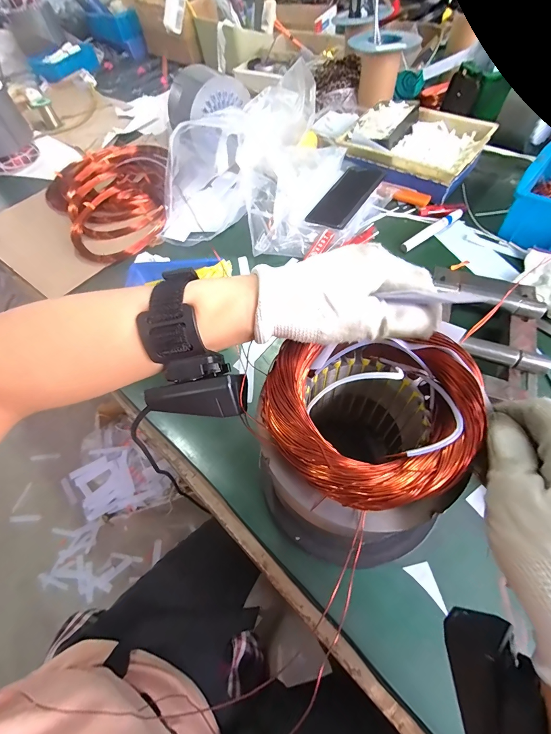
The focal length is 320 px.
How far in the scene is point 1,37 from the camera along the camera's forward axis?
1228 mm

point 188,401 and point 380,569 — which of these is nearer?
point 188,401

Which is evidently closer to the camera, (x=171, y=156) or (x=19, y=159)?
(x=171, y=156)

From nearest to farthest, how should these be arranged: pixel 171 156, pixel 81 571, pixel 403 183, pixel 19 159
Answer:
pixel 171 156, pixel 403 183, pixel 19 159, pixel 81 571

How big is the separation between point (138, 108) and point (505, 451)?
52.67 inches

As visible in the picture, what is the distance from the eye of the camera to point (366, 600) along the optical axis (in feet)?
1.009

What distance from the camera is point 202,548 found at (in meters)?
0.576

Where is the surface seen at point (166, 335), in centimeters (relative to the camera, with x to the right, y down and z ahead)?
(-6.5, -1.9, 18.9)

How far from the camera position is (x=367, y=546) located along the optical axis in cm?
31.0

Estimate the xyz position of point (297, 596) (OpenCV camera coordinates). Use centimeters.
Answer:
(2.2, 22.5, 30.9)

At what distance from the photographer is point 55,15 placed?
1372 millimetres

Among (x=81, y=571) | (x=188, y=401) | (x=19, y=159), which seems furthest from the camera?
(x=81, y=571)

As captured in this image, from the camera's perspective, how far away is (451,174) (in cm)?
55.0

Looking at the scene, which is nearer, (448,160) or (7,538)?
(448,160)

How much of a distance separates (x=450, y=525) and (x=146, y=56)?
6.093ft

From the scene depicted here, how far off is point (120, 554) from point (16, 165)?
47.73 inches

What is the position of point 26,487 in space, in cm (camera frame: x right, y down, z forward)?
(-92.4, 44.8, 117.1)

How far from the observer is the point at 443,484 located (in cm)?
16.8

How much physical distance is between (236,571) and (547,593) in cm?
55.4

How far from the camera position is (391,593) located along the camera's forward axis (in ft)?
0.992

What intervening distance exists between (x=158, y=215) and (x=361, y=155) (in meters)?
0.425

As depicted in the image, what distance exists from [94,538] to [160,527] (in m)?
0.222

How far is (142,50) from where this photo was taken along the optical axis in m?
1.272
